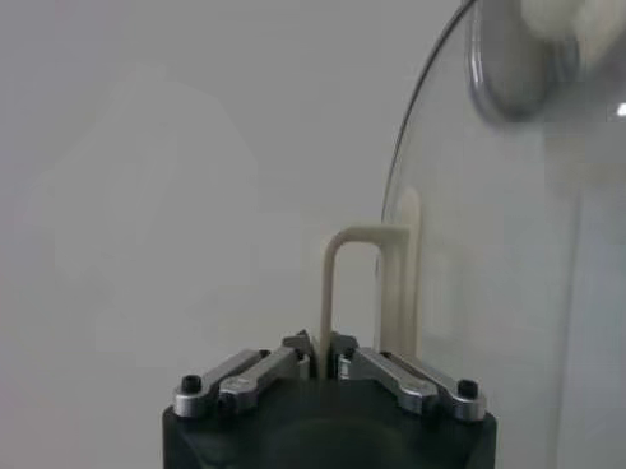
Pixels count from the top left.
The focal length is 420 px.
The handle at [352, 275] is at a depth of 551 mm.
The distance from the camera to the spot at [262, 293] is 557 mm.
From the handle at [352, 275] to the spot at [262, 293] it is 122 mm.
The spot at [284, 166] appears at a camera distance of 547 mm.
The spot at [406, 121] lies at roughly 540 mm from the camera.
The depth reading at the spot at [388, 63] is 535 mm.
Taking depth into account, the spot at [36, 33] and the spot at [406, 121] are 505 mm apart.
